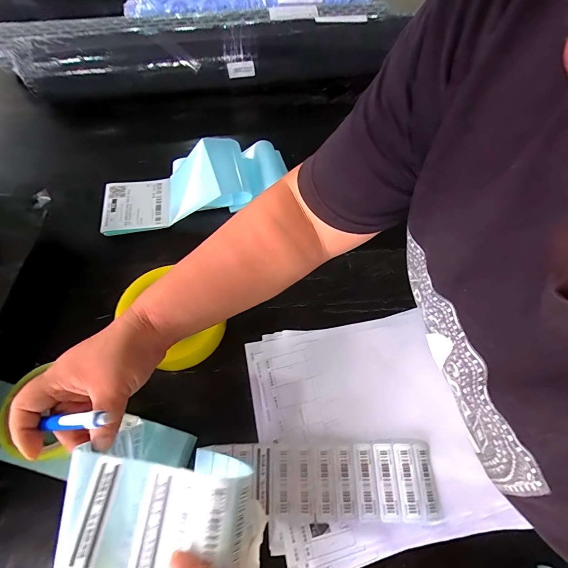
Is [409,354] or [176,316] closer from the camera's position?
[176,316]

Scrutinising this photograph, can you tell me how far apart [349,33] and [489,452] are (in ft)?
2.36

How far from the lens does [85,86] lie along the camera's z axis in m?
0.60

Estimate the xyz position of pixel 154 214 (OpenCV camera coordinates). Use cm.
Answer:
(-20.4, -10.9, 50.1)

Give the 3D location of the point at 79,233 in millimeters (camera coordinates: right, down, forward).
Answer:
(-296, -72, 461)

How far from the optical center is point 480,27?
16.3 centimetres

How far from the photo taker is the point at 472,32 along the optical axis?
166mm

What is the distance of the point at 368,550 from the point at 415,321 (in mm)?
253

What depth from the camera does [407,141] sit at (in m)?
0.22

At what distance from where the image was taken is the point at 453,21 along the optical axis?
0.17m

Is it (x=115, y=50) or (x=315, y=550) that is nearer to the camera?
(x=315, y=550)

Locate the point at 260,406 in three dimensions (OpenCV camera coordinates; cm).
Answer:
(-2.8, 14.5, 37.7)

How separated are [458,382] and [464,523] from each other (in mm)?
192

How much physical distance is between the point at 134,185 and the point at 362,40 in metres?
0.52

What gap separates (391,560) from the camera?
1.031 feet

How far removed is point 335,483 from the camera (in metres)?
0.34

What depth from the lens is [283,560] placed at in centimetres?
31.5

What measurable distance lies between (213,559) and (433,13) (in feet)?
1.18

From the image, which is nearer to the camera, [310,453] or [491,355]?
[491,355]

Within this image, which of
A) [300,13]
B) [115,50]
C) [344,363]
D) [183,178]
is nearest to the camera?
[344,363]

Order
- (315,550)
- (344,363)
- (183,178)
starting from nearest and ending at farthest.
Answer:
(315,550)
(344,363)
(183,178)

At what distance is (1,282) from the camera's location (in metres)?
0.39

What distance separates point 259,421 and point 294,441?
0.05 metres
